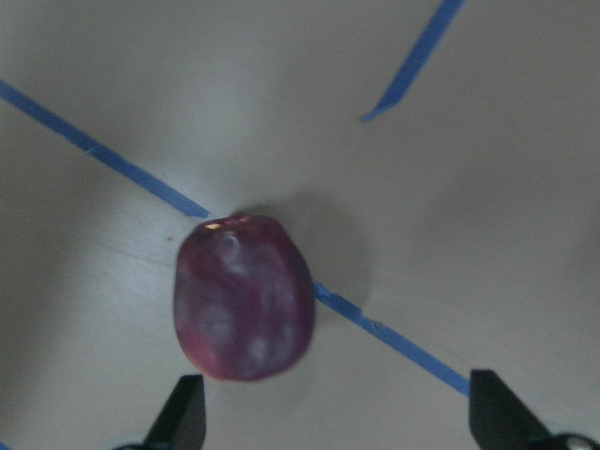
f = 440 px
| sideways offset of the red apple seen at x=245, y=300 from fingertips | Left by 40 millimeters. |
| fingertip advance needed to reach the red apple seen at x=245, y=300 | 55 millimeters. |
